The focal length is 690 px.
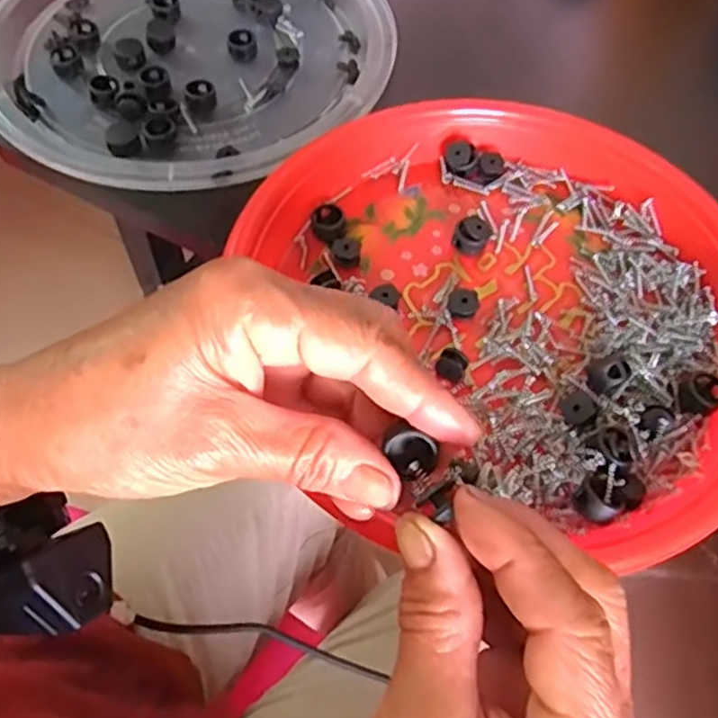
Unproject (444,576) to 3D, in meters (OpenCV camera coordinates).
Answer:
(0.023, 0.059, 0.187)

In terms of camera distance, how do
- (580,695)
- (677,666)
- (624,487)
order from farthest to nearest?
1. (677,666)
2. (624,487)
3. (580,695)

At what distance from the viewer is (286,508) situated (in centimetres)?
53.2

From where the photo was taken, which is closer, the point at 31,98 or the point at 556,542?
the point at 556,542

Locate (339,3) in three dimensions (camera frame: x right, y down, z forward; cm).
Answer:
(-1.2, -22.8, 44.1)

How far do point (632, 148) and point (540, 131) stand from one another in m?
0.047

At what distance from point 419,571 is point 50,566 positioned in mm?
123

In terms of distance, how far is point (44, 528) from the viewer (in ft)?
0.800

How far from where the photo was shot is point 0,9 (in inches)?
16.03

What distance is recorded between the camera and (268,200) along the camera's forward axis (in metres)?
0.322

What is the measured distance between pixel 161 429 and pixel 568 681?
117mm

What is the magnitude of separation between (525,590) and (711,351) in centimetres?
18.9

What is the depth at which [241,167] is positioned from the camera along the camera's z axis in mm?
345

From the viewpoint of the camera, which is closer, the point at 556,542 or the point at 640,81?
the point at 556,542

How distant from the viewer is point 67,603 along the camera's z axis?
225 mm

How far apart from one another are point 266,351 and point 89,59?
0.297 meters

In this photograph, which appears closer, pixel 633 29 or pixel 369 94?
pixel 369 94

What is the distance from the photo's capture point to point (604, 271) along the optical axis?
33.0 centimetres

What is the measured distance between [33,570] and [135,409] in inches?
3.22

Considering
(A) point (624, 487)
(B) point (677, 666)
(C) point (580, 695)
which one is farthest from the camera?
(B) point (677, 666)

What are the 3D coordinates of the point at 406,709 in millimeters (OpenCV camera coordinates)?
(12, 89, 175)

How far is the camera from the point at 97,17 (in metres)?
0.416

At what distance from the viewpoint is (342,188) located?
35.4 centimetres
